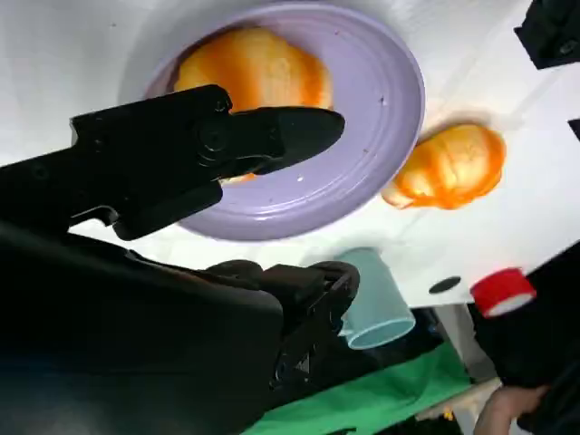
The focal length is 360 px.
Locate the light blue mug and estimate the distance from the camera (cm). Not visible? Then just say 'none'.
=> 377,304, 37cm
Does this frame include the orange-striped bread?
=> yes
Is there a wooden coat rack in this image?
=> no
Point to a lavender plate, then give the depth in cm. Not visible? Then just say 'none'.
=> 381,118, 26cm
